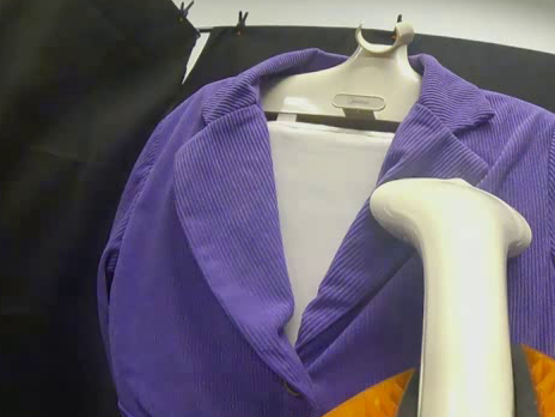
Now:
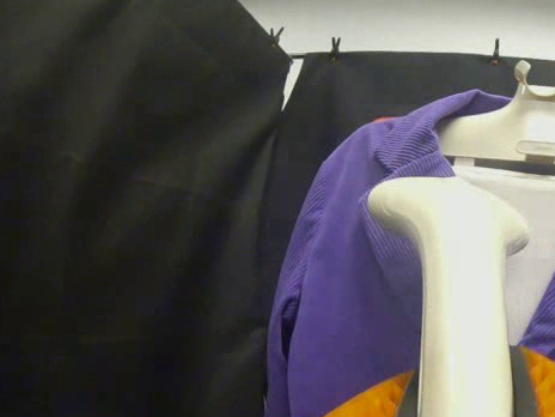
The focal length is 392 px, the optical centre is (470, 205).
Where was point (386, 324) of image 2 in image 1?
[188, 278]
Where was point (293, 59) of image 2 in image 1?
[200, 33]
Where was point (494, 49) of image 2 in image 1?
[394, 25]
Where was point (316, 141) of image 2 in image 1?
hidden
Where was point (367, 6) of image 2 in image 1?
out of view
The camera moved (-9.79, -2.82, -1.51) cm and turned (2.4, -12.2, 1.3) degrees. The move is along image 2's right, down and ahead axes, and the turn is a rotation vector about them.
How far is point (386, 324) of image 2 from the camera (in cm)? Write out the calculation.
Same point in image 1: (188, 278)
Lens distortion: too large to triangulate
Depth by eye ≈ 30.2 cm
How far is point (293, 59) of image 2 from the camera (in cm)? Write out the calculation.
Same point in image 1: (200, 33)
Lens distortion: too large to triangulate
Depth by eye ≈ 128.6 cm
